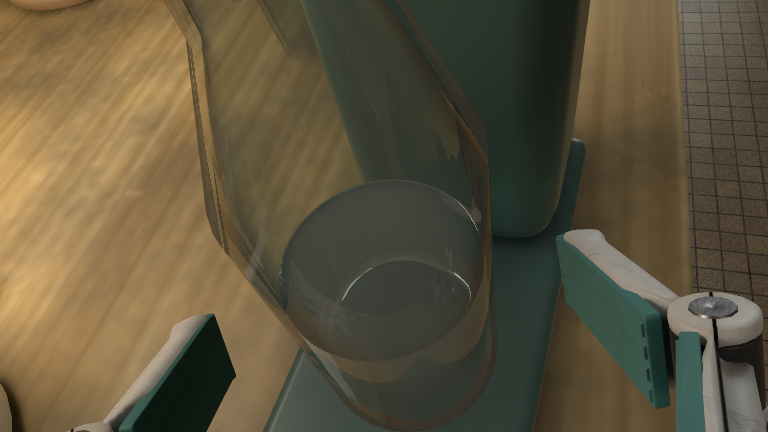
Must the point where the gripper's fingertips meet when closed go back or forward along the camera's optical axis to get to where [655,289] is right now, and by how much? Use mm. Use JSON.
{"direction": "back", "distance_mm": 43}

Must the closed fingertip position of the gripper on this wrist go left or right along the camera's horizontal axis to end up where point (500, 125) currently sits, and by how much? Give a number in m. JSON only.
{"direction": "right", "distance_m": 0.043}

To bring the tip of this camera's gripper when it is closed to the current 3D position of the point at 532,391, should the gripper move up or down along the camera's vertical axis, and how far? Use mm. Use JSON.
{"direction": "down", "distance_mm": 45}

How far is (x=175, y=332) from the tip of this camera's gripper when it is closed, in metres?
0.067

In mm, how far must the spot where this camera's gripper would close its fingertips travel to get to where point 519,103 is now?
94

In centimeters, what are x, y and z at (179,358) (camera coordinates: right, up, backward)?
(-5.7, -4.0, -15.2)

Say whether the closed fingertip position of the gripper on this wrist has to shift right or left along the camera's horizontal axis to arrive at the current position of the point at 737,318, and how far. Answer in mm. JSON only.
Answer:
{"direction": "right", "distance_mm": 67}

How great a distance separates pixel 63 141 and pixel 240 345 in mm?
260

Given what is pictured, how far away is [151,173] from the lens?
1.298 feet

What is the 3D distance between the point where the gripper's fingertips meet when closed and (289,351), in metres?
0.140

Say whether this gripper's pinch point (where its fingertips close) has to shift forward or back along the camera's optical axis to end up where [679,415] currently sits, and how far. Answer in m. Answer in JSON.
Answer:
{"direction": "back", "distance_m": 0.079}

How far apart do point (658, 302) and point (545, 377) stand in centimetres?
15.0

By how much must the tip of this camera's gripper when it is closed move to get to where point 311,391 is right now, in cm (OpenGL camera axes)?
(-3.7, -5.1, -9.2)

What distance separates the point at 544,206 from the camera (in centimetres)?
25.6

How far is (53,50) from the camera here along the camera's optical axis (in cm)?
52.3

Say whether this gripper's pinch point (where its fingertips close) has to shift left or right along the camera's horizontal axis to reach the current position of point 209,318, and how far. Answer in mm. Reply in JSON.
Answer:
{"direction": "left", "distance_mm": 58}

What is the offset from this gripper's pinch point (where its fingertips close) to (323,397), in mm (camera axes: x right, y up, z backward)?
(-31, -53, -89)

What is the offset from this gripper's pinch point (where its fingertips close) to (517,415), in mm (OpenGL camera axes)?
(56, -54, -68)

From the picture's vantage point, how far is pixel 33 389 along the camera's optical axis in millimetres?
309

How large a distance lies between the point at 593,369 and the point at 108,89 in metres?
0.435
